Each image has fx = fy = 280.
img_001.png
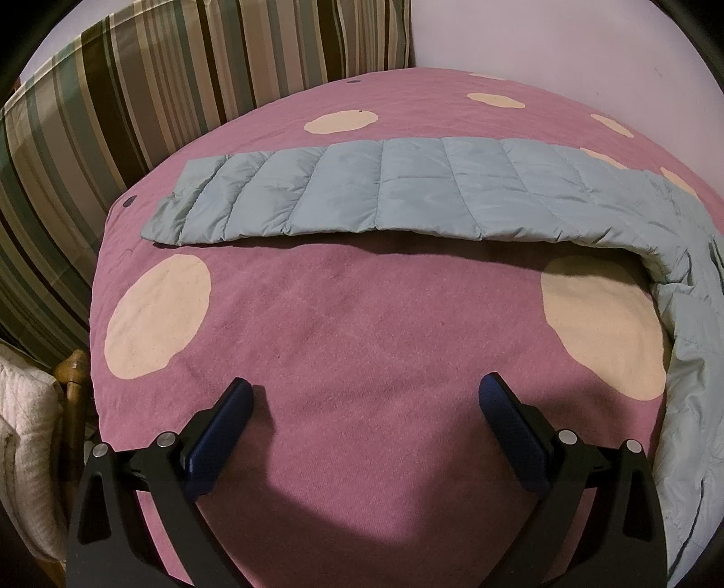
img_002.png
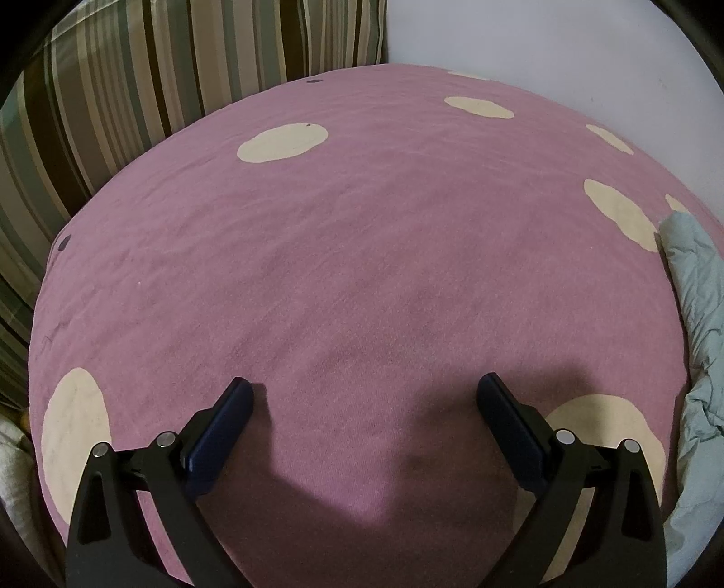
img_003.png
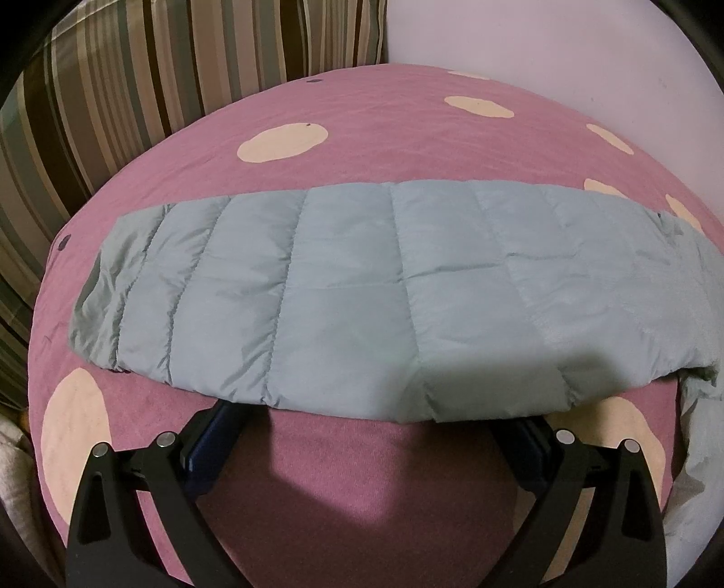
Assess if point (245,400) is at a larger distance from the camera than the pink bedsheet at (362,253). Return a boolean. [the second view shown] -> False
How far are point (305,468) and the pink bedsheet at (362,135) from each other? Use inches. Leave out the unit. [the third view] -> 10.4
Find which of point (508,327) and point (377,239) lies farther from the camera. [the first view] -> point (377,239)
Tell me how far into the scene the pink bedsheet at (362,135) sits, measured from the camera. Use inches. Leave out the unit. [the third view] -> 9.1
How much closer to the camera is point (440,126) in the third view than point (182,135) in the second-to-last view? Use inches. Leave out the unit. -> 4.3
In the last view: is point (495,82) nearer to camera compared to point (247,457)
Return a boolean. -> False
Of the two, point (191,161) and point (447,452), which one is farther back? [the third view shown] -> point (191,161)
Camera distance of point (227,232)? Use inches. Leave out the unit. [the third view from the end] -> 7.0
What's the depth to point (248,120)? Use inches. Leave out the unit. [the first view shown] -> 17.7
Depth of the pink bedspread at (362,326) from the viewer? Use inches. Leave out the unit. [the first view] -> 5.2
